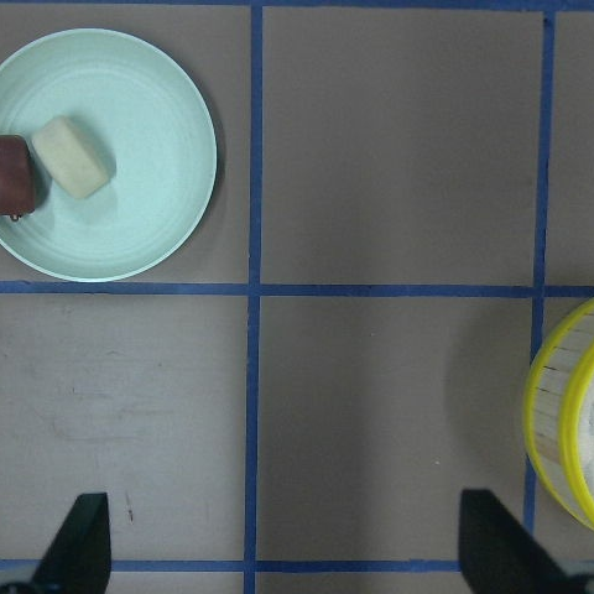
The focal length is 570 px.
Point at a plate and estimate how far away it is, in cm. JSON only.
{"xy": [140, 110], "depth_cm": 47.6}
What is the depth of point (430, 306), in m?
0.487
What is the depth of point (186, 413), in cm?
49.0
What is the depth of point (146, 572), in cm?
49.6
